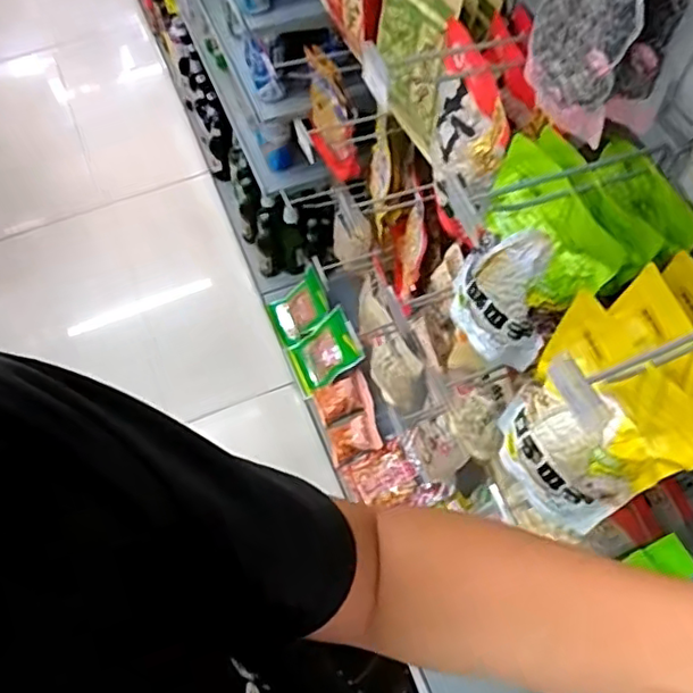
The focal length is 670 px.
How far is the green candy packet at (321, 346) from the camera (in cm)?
162.0
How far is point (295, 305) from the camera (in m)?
1.703
